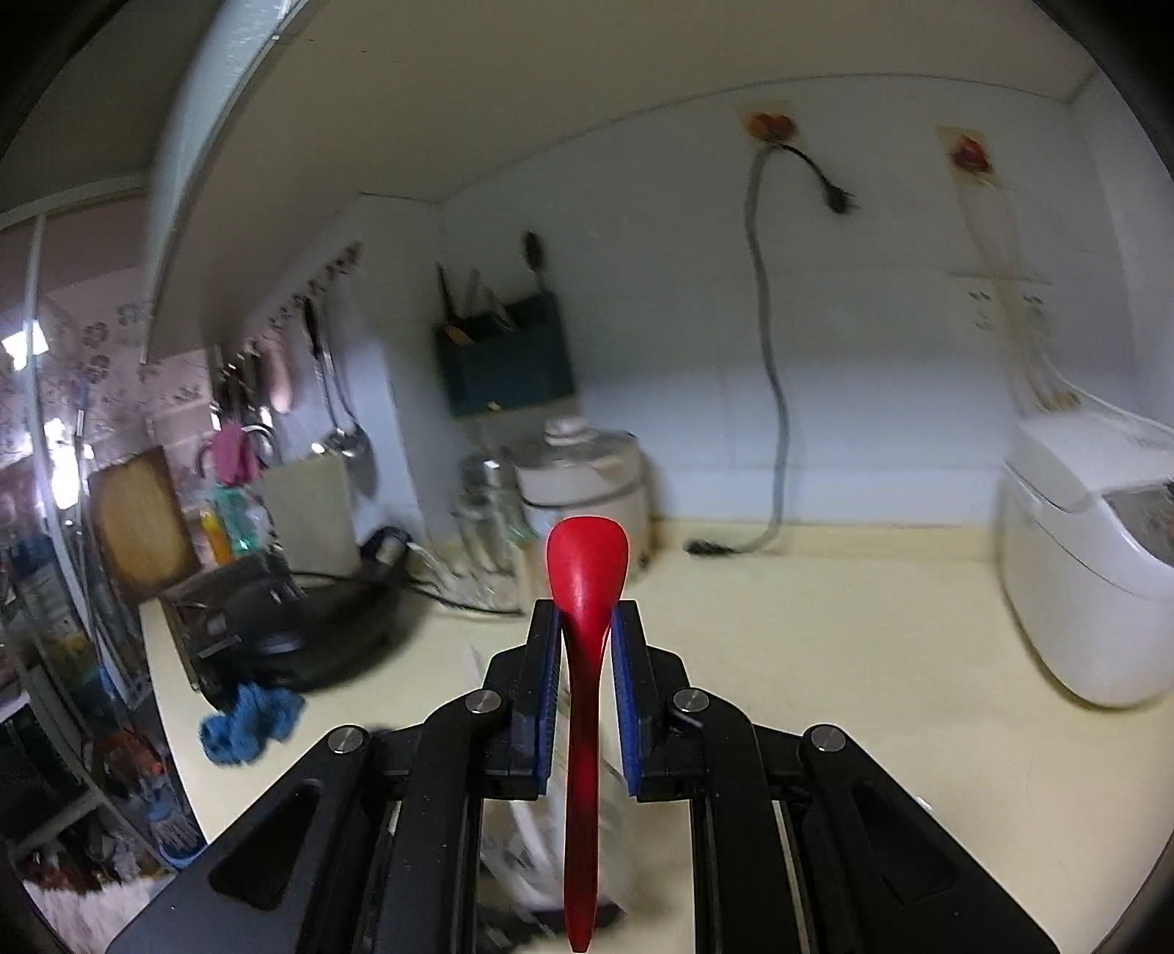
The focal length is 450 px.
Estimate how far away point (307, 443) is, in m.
0.880
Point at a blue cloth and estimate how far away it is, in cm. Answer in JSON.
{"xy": [234, 737], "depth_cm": 33.0}
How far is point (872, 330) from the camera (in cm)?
44.9
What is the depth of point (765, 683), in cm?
37.3
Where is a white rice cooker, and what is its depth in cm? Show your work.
Position in the image: (577, 472)
Edges: (523, 508), (646, 489)
Apparent size = sqrt((646 - 523)^2 + (508 - 489)^2) = 124 px
True size ≈ 16.5 cm
Distance from the camera = focal length * true size / apparent size = 450 * 16.5 / 124 = 59.9 cm
